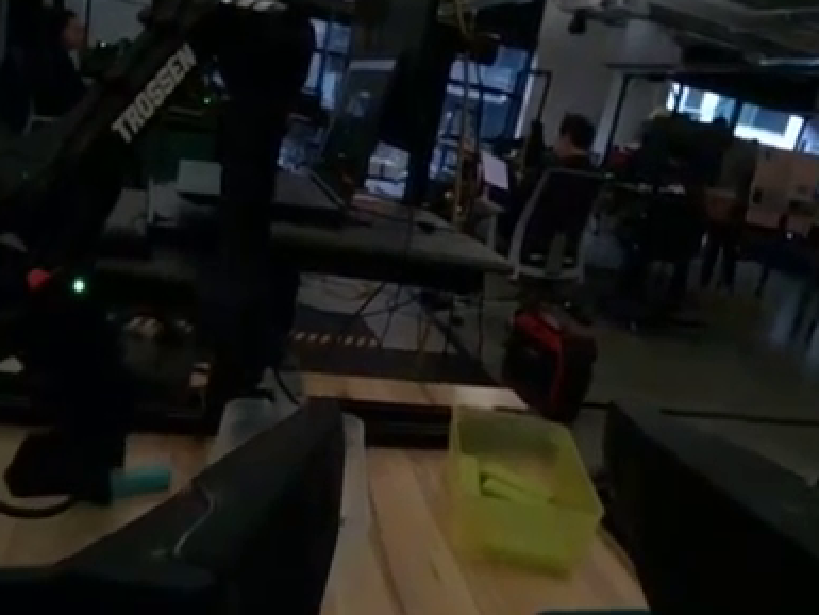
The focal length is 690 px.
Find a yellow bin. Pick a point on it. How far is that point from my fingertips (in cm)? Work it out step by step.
Where the fingertips would meet: at (479, 424), depth: about 10.9 cm
Yellow bin: at (526, 507), depth: about 57.9 cm
Forward = object depth - fingertip depth = 57.9 - 10.9 = 47.0 cm
Right of the fingertips: about 8.5 cm
Down from the fingertips: about 15.0 cm
Distance = sqrt(forward^2 + right^2 + down^2) = sqrt(47.0^2 + 8.5^2 + 15.0^2) = 50.1 cm
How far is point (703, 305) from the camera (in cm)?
466.7
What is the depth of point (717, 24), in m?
4.981
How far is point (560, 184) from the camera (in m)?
3.517
